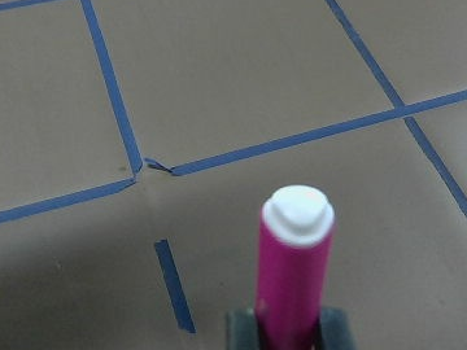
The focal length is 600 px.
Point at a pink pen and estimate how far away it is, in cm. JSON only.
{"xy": [297, 217], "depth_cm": 12.3}
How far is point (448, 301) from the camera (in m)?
0.429
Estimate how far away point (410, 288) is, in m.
0.434
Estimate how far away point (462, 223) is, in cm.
46.9
